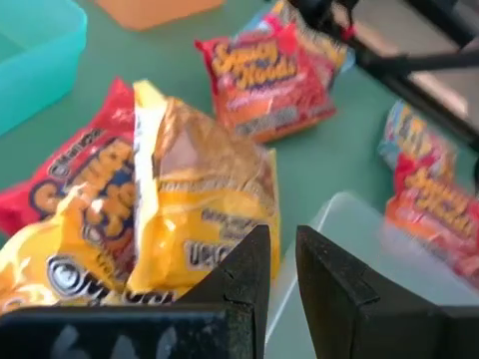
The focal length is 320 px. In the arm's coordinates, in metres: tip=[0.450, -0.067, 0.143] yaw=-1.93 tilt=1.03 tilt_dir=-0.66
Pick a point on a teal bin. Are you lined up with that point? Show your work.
Teal bin: at (8, 43)
Where the gripper would land, going straight down: (175, 320)
Error right in the picture ≈ -0.171 m
Error up in the picture ≈ 0.200 m
Picture right, in the arm's axes = (cos(yaw), sin(yaw)) = (cos(-1.93), sin(-1.93)) = (-0.352, -0.936)
Picture up, in the arm's axes = (-sin(yaw), cos(yaw)) = (0.936, -0.352)
Move = error right × picture right + error up × picture up = -0.171 × (-0.352, -0.936) + 0.200 × (0.936, -0.352) = (0.247, 0.090) m
New position = tip + move = (0.450, -0.067) + (0.247, 0.090) = (0.697, 0.023) m
Length of the move = √(0.247² + 0.090²) = 0.263 m
Lined up (within 0.02 m)? 0.263 ≥ 0.02, so no
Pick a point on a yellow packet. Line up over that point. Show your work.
Yellow packet: at (206, 171)
Where the gripper would land, going straight down: (175, 320)
Error right in the picture ≈ -0.011 m (measured in the arm's xy plane; from this camera angle, the point appears right of the landing spot)
Error up in the picture ≈ 0.069 m
Picture right, in the arm's axes = (cos(yaw), sin(yaw)) = (cos(-1.93), sin(-1.93)) = (-0.352, -0.936)
Picture up, in the arm's axes = (-sin(yaw), cos(yaw)) = (0.936, -0.352)
Move = error right × picture right + error up × picture up = -0.011 × (-0.352, -0.936) + 0.069 × (0.936, -0.352) = (0.068, -0.014) m
New position = tip + move = (0.450, -0.067) + (0.068, -0.014) = (0.518, -0.081) m
Length of the move = √(0.068² + (-0.014)²) = 0.069 m
Lined up before the move (within 0.02 m)? 0.069 ≥ 0.02, so no
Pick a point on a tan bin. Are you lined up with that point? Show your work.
Tan bin: at (139, 14)
Where the gripper would land, going straight down: (175, 320)
Error right in the picture ≈ -0.084 m
Error up in the picture ≈ 0.284 m
Picture right, in the arm's axes = (cos(yaw), sin(yaw)) = (cos(-1.93), sin(-1.93)) = (-0.352, -0.936)
Picture up, in the arm's axes = (-sin(yaw), cos(yaw)) = (0.936, -0.352)
Move = error right × picture right + error up × picture up = -0.084 × (-0.352, -0.936) + 0.284 × (0.936, -0.352) = (0.295, -0.021) m
New position = tip + move = (0.450, -0.067) + (0.295, -0.021) = (0.745, -0.088) m
Length of the move = √(0.295² + (-0.021)²) = 0.296 m
Lined up (within 0.02 m)? 0.296 ≥ 0.02, so no
